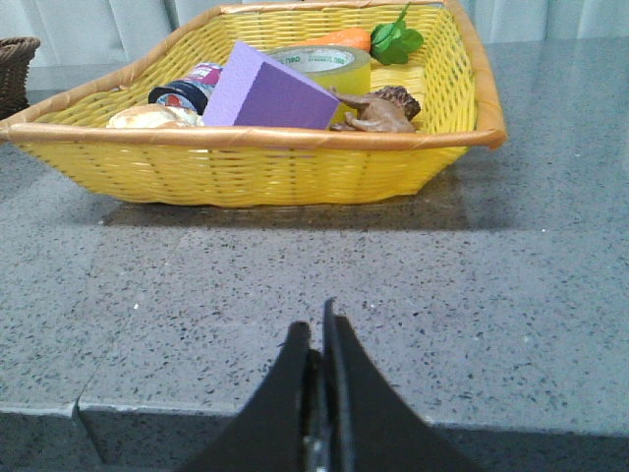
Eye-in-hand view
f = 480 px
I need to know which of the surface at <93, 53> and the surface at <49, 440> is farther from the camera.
The surface at <93, 53>
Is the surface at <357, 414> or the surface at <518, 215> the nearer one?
The surface at <357, 414>
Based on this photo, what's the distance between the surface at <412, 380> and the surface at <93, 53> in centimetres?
75.5 cm
